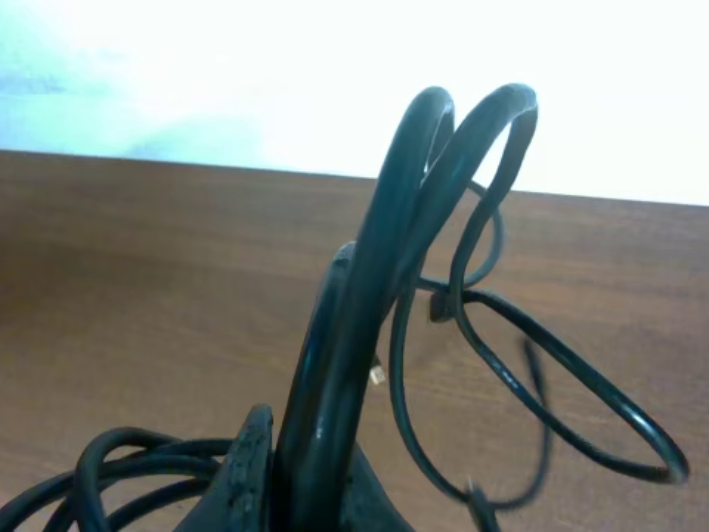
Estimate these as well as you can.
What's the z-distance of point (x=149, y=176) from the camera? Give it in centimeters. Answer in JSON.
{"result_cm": 63}

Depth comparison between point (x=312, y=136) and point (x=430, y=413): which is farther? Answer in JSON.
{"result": "point (x=312, y=136)"}

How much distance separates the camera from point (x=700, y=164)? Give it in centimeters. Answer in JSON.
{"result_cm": 48}

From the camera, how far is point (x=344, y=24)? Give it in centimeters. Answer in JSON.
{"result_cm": 42}

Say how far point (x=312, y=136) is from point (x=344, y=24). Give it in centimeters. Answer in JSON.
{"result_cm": 15}

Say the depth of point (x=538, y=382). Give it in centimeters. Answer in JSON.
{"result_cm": 44}

